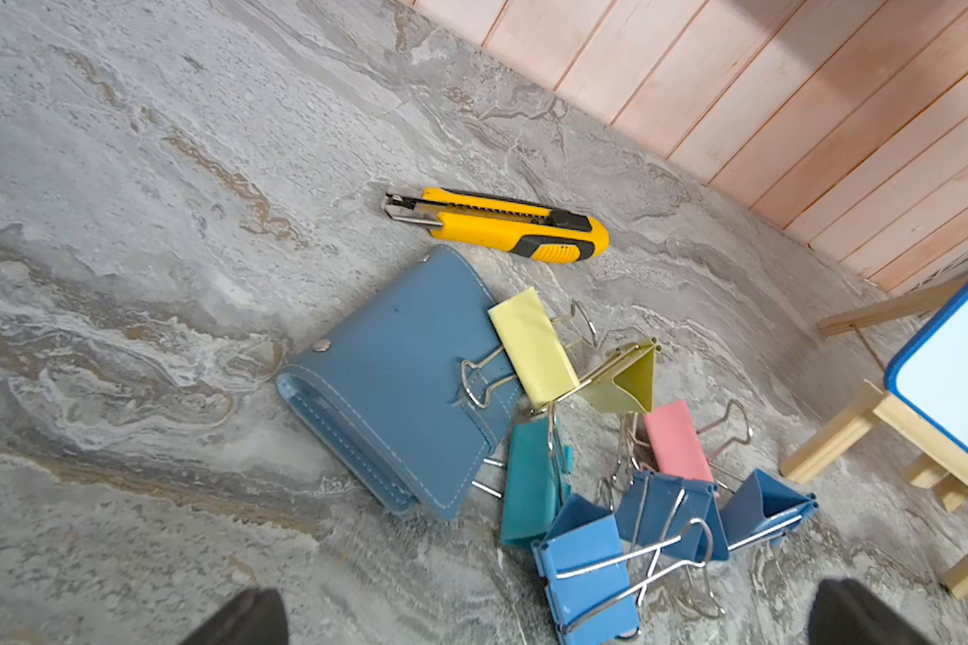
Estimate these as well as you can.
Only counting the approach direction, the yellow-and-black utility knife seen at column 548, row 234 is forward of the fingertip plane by 24.6 cm.
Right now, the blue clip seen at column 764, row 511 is 22.4 cm from the gripper tips.
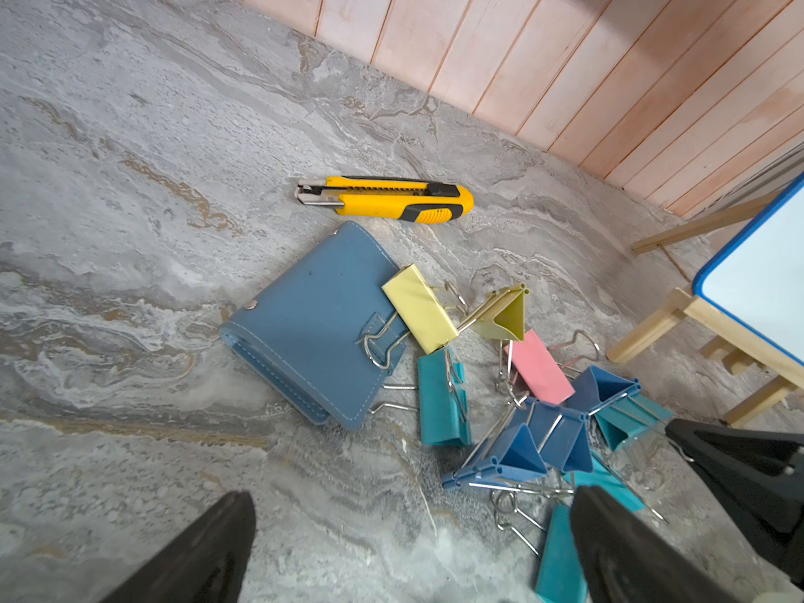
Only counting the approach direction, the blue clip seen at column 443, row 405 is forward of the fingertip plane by 8.6 cm.
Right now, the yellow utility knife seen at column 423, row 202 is 21.2 cm from the gripper tips.
